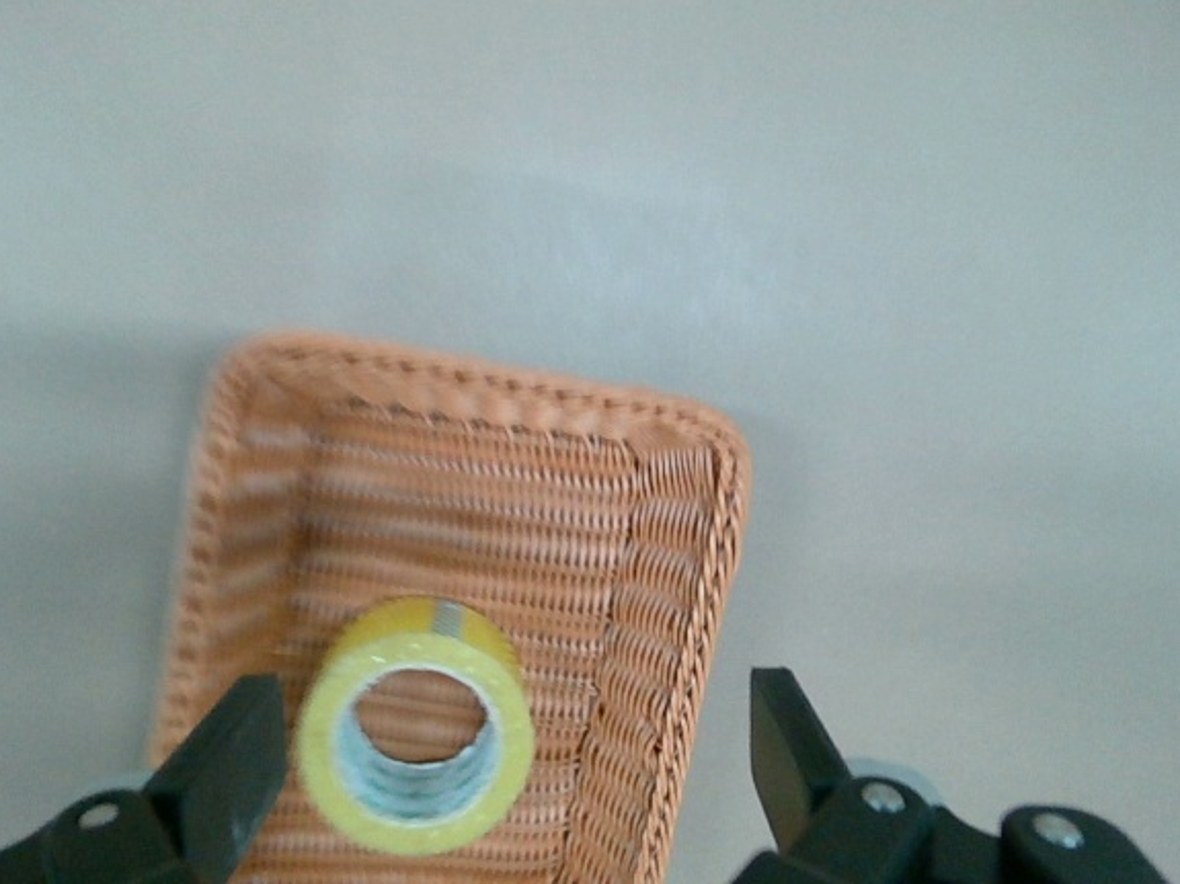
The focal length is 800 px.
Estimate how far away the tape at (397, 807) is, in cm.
37.2
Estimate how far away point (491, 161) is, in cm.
39.8
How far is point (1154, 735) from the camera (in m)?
0.476
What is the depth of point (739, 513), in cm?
36.6
